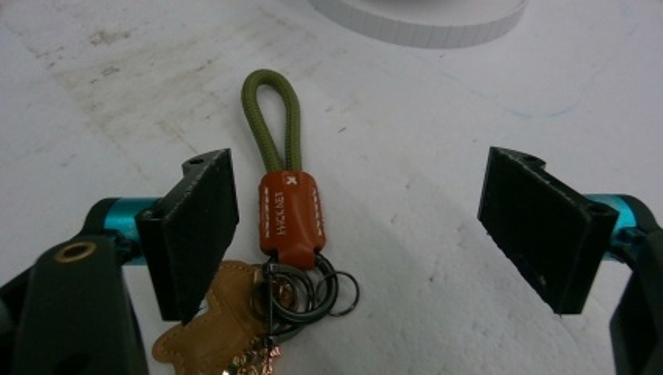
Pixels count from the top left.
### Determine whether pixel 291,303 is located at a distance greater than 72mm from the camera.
Yes.

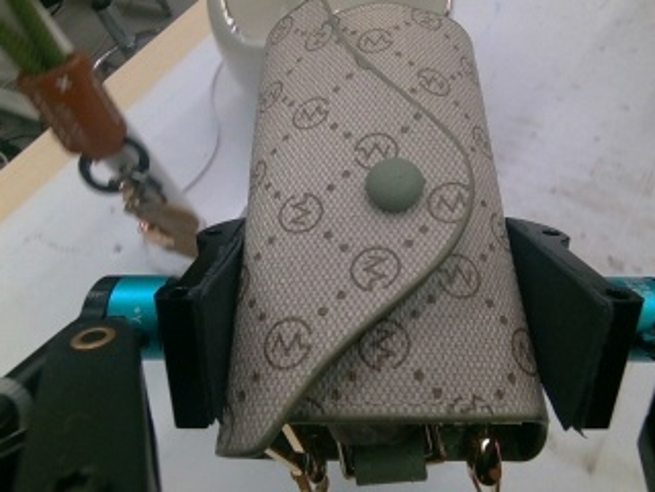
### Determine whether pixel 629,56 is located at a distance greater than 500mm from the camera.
No.

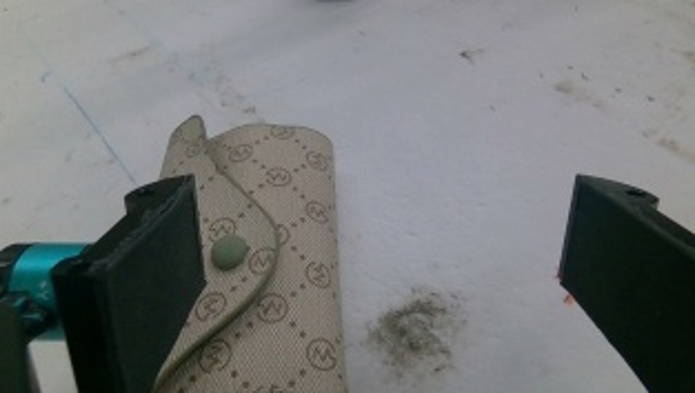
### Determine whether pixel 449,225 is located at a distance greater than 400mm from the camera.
No.

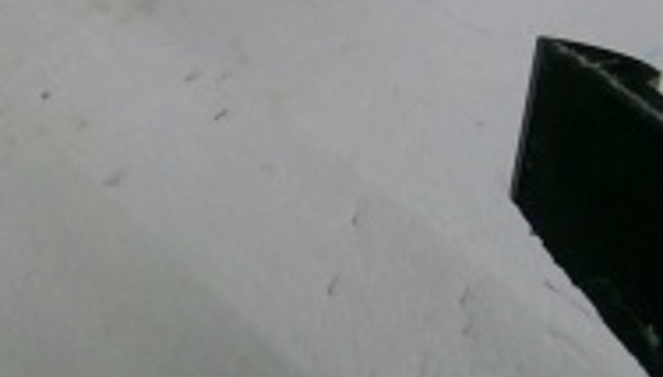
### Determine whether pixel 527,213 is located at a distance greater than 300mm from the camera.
No.

